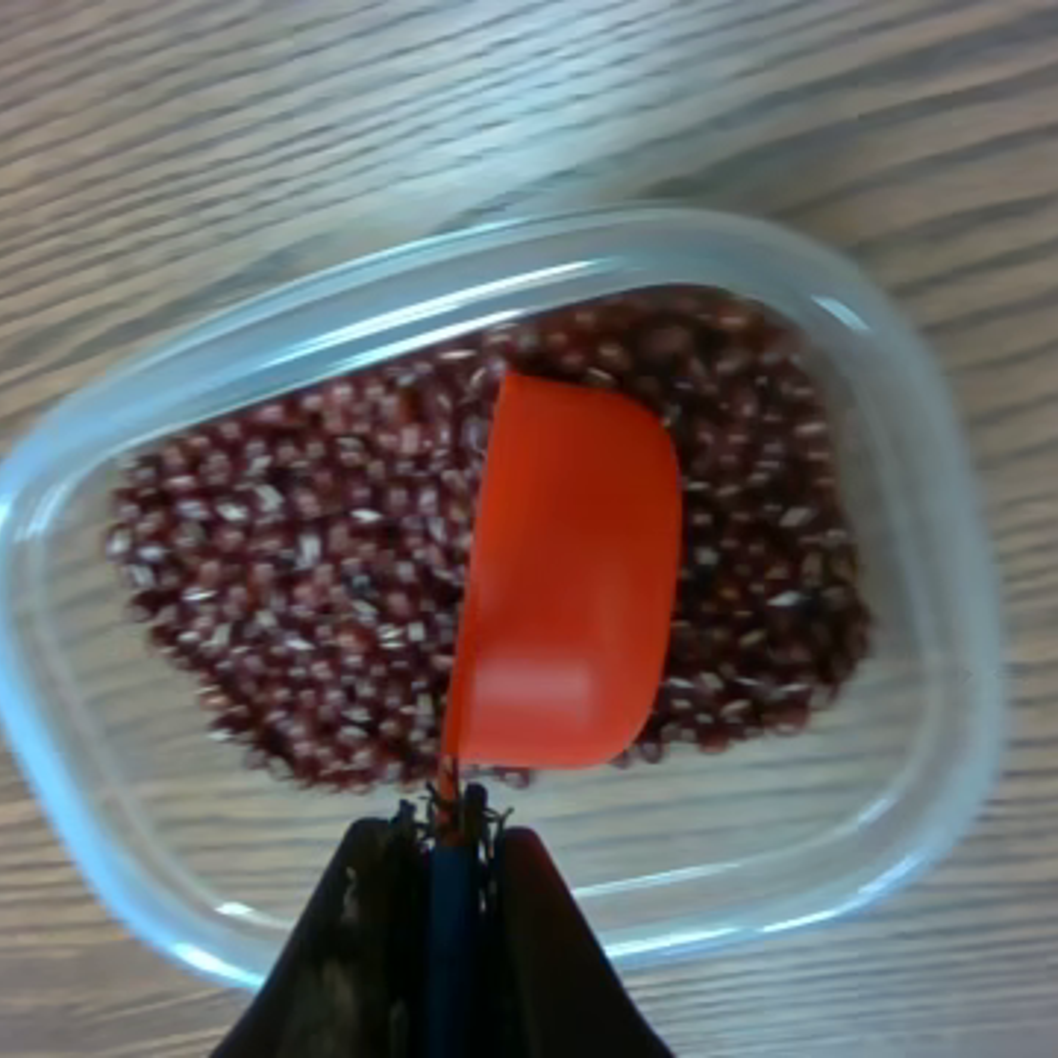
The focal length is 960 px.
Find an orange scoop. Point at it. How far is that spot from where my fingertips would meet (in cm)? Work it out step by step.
Where the fingertips would meet: pixel (472, 875), depth ≈ 9.5 cm
Orange scoop: pixel (562, 633), depth ≈ 13.4 cm
Ahead = object depth - fingertip depth = 13.4 - 9.5 = 3.9 cm
Right of the fingertips ≈ 1.3 cm
Down from the fingertips ≈ -2.0 cm
Total distance = √(ahead² + right² + down²) = √(3.9² + 1.3² + (-2.0)²) = 4.6 cm
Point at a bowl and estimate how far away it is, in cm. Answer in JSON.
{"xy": [727, 847], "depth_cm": 23.6}
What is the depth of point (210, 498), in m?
0.180
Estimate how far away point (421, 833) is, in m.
0.087
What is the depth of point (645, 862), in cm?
24.1
